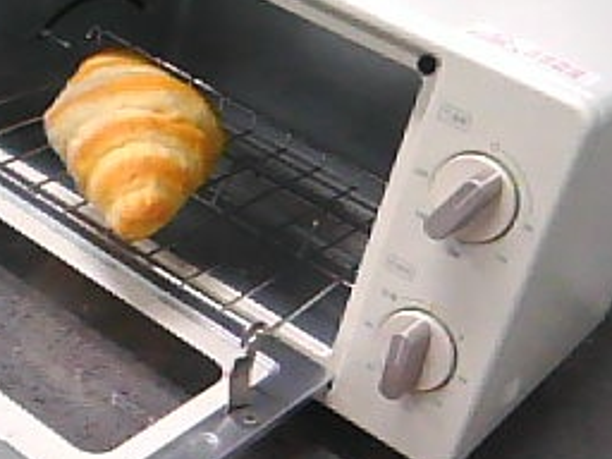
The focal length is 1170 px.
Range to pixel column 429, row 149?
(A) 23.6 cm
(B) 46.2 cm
(B) 46.2 cm
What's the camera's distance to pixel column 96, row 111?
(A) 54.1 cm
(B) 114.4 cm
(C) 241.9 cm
(A) 54.1 cm
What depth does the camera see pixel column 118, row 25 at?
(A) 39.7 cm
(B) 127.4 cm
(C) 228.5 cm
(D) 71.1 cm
(D) 71.1 cm
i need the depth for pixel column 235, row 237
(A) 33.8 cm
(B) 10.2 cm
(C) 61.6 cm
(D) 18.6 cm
(C) 61.6 cm
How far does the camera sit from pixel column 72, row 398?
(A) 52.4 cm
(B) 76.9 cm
(A) 52.4 cm
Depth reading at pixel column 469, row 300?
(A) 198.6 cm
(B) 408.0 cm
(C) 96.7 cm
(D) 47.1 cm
(D) 47.1 cm
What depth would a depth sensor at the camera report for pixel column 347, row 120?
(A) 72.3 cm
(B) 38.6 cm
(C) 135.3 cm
(A) 72.3 cm
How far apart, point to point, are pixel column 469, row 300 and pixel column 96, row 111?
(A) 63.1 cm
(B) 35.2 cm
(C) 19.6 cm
(C) 19.6 cm
